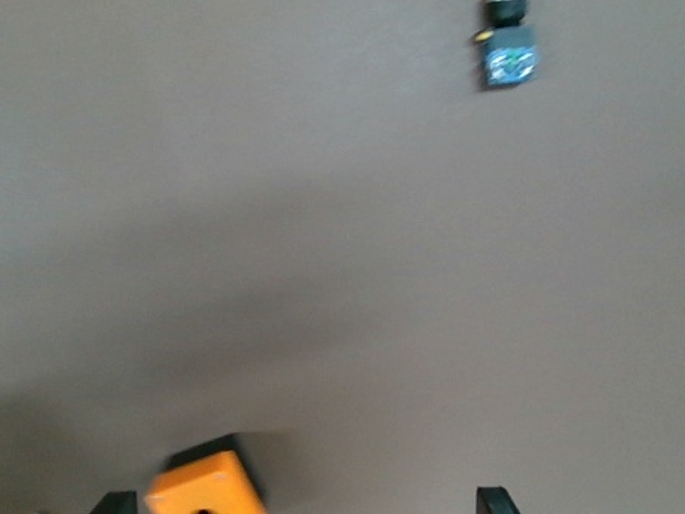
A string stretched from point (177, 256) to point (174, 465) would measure 199 millimetres.
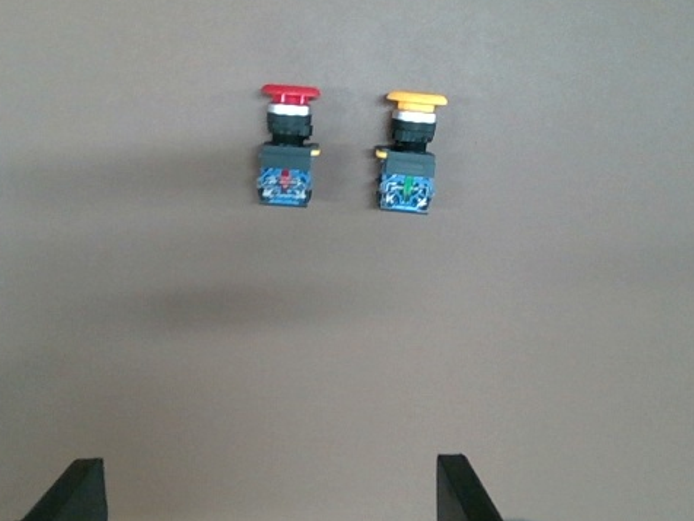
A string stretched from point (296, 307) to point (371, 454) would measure 137 millimetres.
